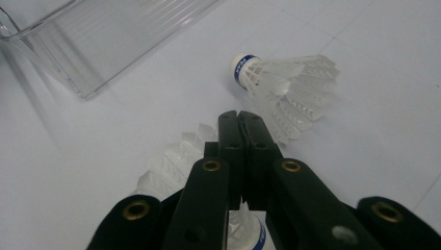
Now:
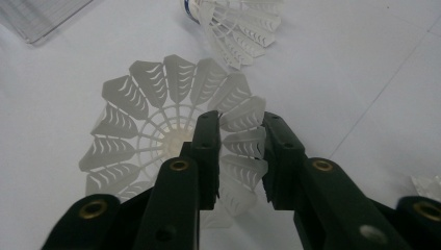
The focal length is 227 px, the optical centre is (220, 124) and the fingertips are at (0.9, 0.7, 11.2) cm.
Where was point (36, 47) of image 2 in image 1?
[87, 100]
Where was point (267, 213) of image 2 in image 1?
out of view
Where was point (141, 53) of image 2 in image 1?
[188, 115]
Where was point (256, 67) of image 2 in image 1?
[303, 141]
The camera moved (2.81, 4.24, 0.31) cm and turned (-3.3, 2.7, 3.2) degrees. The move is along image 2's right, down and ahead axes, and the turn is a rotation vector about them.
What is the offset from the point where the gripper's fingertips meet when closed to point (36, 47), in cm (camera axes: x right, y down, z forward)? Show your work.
In image 1: (87, 100)
Lens distortion: small
Corrected for the turn = (87, 100) rotated by (3.3, -2.7, -3.2) degrees = (70, 94)
Shift in y = 94 - 47 = 47 px
Pixels from centre = 94 - 124 = -30 px
Depth = (focal length * move down - pixels from centre * move ahead) / shift = (227 * 4.24 - (-30) * 0.31) / 47 = (962.48 - (-9.3)) / 47 = 971.78 / 47 = 20.7 cm
Right of the camera = (x - centre x) * depth / focal length = (36 - 220) * 20.7 / 227 = -16.8 cm
Down from the camera = (y - centre y) * depth / focal length = (47 - 124) * 20.7 / 227 = -7.0 cm
Offset = (right, down, depth) - fingertips = (-16.8, -7.0, 20.7) - (0.9, 0.7, 11.2) = (-17.7, -7.7, 9.5) cm
Between the fingers? no
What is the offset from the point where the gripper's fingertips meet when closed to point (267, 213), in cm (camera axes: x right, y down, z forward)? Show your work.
In image 1: out of view, so can't triangulate
Depth: about 12.9 cm
Right of the camera = (x - centre x) * depth / focal length = (267 - 220) * 12.9 / 227 = 2.7 cm
Down from the camera = (y - centre y) * depth / focal length = (213 - 124) * 12.9 / 227 = 5.1 cm
Offset = (right, down, depth) - fingertips = (2.7, 5.1, 12.9) - (0.9, 0.7, 11.2) = (1.8, 4.4, 1.7) cm
Between the fingers? no
